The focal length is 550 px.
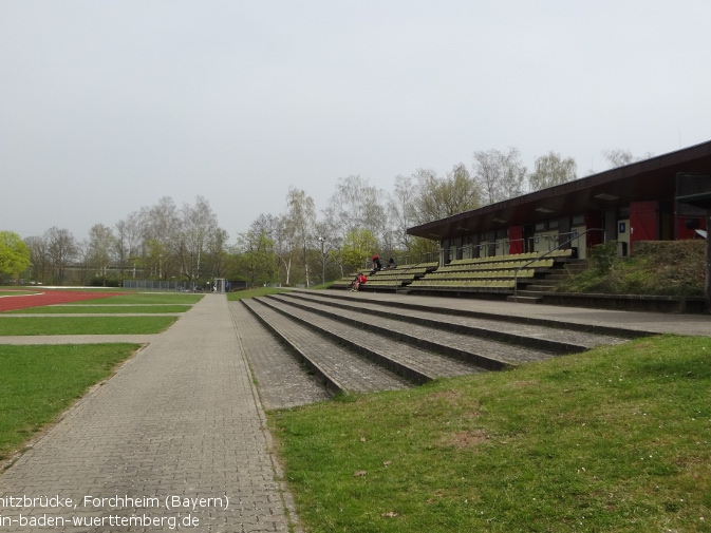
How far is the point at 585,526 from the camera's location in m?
3.22

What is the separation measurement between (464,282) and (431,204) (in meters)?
28.2

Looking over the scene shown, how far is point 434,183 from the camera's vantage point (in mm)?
52686

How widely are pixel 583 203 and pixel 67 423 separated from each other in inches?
832

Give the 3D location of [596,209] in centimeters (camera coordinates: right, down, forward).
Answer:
(1030, -245, 2420)

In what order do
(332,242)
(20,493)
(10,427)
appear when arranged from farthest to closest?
(332,242) > (10,427) > (20,493)

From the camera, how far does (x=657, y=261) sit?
49.4 feet

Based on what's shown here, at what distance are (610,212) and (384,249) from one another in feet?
138

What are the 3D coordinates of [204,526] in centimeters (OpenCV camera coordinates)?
(-105, 180, 374)

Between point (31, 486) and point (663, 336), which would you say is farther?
point (663, 336)

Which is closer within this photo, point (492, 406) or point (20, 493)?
point (20, 493)

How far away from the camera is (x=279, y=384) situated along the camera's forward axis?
9.47 m

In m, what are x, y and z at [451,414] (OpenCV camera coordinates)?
(0.97, 1.51, 5.66)

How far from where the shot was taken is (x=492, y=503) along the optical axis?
12.1 feet

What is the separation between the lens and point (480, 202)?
51238 mm

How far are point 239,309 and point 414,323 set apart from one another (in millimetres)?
22319

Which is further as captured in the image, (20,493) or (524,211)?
(524,211)

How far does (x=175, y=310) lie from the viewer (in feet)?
103

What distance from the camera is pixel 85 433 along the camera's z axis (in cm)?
622

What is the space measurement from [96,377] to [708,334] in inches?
386

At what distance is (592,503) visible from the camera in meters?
3.42

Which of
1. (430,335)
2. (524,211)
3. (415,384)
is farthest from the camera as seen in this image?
(524,211)

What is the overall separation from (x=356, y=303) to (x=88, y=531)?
1793 cm
